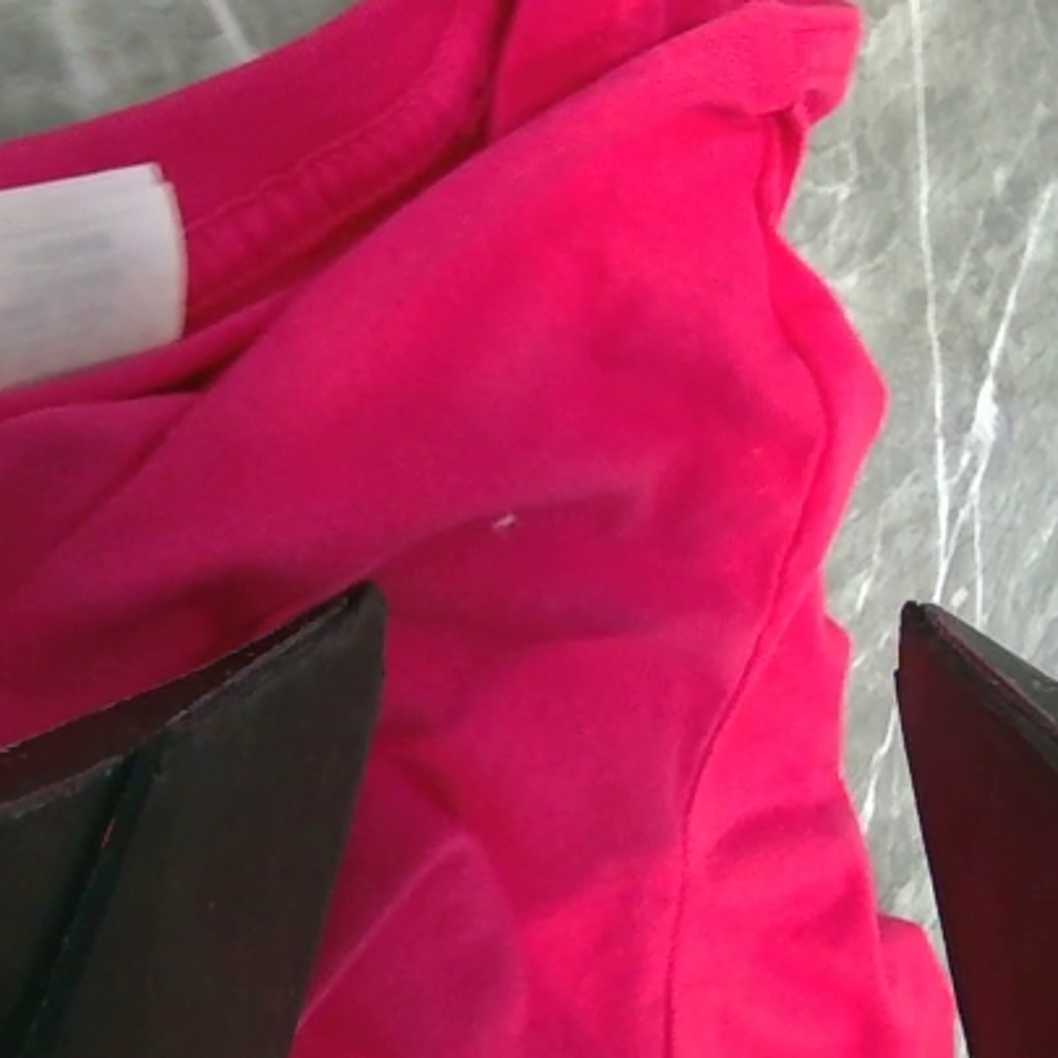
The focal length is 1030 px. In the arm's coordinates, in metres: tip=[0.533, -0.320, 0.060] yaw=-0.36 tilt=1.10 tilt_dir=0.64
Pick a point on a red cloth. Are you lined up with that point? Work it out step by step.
Red cloth: pixel (510, 367)
Going straight down, the gripper lands at: (524, 601)
Gap right in the picture ~ -0.009 m
Gap up in the picture ~ 0.037 m
Picture right, in the arm's axes = (cos(yaw), sin(yaw)) = (cos(-0.36), sin(-0.36)) = (0.936, -0.352)
Picture up, in the arm's axes = (-sin(yaw), cos(yaw)) = (0.352, 0.936)
Move = gap right * picture right + gap up * picture up = -0.009 * (0.936, -0.352) + 0.037 * (0.352, 0.936) = (0.005, 0.038) m
New position = tip + move = (0.533, -0.320) + (0.005, 0.038) = (0.538, -0.282) m
Length of the move = sqrt(0.005**2 + 0.038**2) = 0.038 m
Lined up (within 0.02 m)? 0.038 >= 0.02, so no
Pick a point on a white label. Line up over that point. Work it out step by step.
White label: pixel (58, 275)
Going straight down, the gripper lands at: (524, 601)
Gap right in the picture ~ -0.069 m
Gap up in the picture ~ 0.044 m
Picture right, in the arm's axes = (cos(yaw), sin(yaw)) = (cos(-0.36), sin(-0.36)) = (0.936, -0.352)
Picture up, in the arm's axes = (-sin(yaw), cos(yaw)) = (0.352, 0.936)
Move = gap right * picture right + gap up * picture up = -0.069 * (0.936, -0.352) + 0.044 * (0.352, 0.936) = (-0.049, 0.065) m
New position = tip + move = (0.533, -0.320) + (-0.049, 0.065) = (0.484, -0.255) m
Length of the move = sqrt((-0.049)**2 + 0.065**2) = 0.081 m
Lined up to begin with (within 0.02 m)? 0.081 >= 0.02, so no
